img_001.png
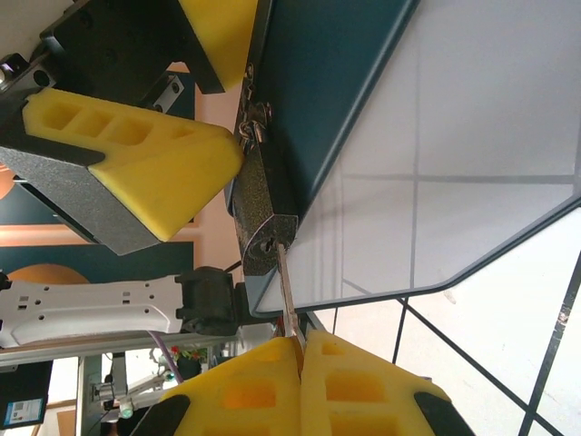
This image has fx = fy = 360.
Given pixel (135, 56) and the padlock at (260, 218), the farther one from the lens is pixel (135, 56).
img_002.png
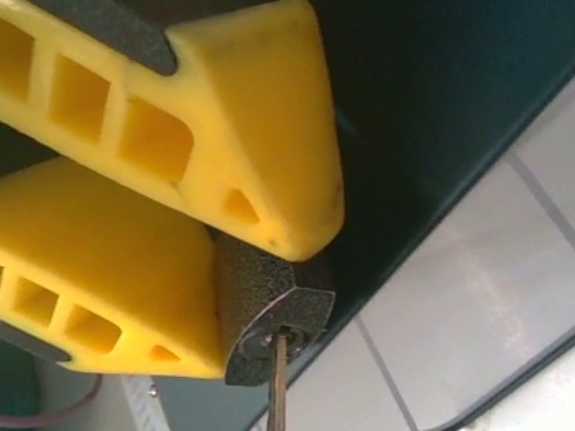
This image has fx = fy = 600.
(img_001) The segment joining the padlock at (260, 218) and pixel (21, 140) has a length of 69 mm.
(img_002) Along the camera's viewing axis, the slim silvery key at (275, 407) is 92 mm out.
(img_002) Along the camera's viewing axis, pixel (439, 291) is 251 mm out.
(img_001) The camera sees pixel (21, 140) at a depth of 97 mm.
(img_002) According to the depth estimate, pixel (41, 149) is 123 mm from the camera.
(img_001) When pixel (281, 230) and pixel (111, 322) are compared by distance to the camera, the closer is pixel (281, 230).
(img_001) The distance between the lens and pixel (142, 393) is 1075 mm.
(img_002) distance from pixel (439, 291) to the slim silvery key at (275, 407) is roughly 172 mm
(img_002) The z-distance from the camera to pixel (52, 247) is 106 mm.
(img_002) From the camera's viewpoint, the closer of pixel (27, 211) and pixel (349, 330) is pixel (27, 211).
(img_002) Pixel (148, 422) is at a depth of 444 mm.
